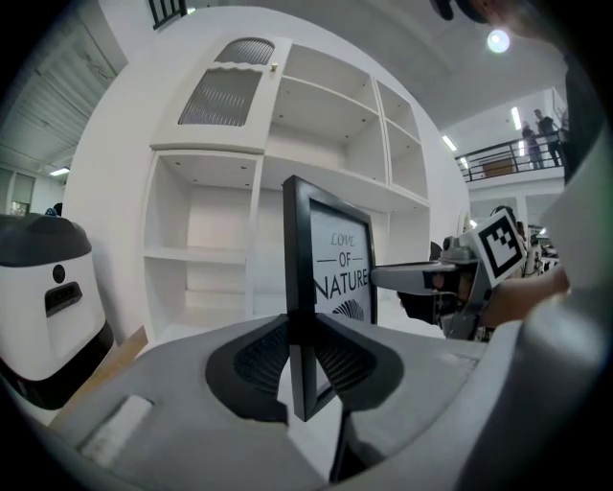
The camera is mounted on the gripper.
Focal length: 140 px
closer one (pixel (217, 349), pixel (248, 309)):
pixel (217, 349)
Distance (pixel (314, 261), pixel (217, 349)) (centimetres):
8.8
further back: pixel (392, 241) or pixel (391, 316):
pixel (392, 241)
